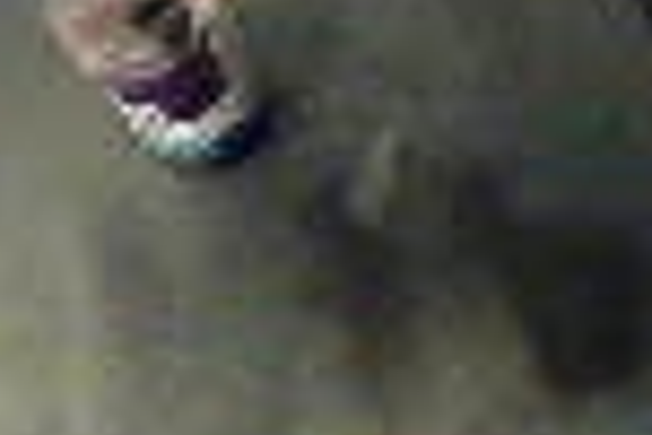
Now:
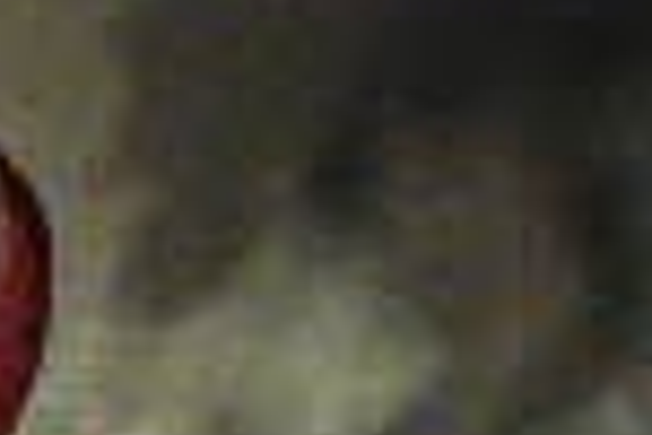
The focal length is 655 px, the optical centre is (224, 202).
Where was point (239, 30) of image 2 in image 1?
hidden
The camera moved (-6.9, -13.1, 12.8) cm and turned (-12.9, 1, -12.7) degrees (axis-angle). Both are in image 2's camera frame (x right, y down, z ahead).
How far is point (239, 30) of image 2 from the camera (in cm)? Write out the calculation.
In image 1: hidden, so can't triangulate
Estimated depth: about 24.6 cm
